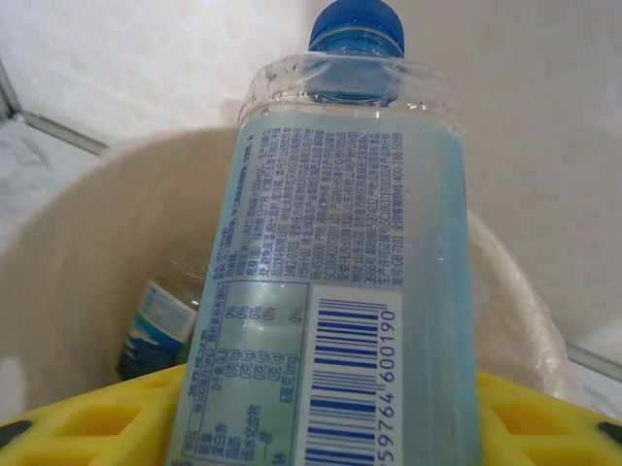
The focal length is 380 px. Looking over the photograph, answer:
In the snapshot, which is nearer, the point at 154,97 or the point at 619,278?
the point at 619,278

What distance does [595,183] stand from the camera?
15.46 inches

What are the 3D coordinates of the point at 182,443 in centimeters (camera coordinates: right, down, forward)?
(-2.1, 3.3, 6.1)

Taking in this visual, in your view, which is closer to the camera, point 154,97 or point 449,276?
point 449,276

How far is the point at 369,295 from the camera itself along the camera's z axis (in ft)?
0.206

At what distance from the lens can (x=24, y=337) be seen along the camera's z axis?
178 mm

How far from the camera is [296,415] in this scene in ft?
0.184

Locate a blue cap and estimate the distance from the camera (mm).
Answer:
[357, 20], 101 mm

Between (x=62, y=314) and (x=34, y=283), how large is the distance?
0.033m

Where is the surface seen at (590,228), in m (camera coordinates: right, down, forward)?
(0.318, -0.009, 0.430)

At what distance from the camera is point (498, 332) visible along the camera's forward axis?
0.216m

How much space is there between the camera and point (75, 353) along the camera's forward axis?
0.224 metres

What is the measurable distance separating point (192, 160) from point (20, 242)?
4.12 inches

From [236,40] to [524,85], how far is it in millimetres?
304

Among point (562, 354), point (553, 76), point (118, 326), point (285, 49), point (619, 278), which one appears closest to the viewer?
point (562, 354)

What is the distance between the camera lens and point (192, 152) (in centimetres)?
23.9

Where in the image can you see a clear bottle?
[359, 271]

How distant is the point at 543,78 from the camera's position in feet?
1.129

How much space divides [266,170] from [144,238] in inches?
7.92
